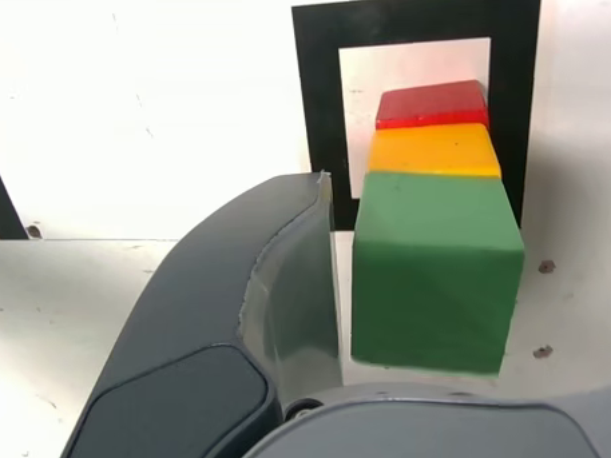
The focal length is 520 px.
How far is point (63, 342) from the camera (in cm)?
33.6
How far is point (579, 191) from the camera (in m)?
0.233
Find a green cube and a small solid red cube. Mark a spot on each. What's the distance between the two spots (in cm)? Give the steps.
Green cube: pixel (439, 247), depth ≈ 12.1 cm
Small solid red cube: pixel (451, 103), depth ≈ 19.5 cm
Offset across the image ≈ 5.5 cm
Depth offset = 19.5 − 12.1 = 7.4 cm
Total distance = √(offset across the image² + depth offset²) = √(5.5² + 7.4²) = 9.2 cm
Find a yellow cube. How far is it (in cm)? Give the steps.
Pixel: (441, 150)
Edge pixels: (371, 150), (494, 150)
Size in pixels = 494 − 371 = 123 px
Actual size ≈ 3.9 cm
Distance = focal length × actual size ÷ size in pixels = 520 × 3.9 ÷ 123 = 16.5 cm
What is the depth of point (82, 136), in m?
0.258
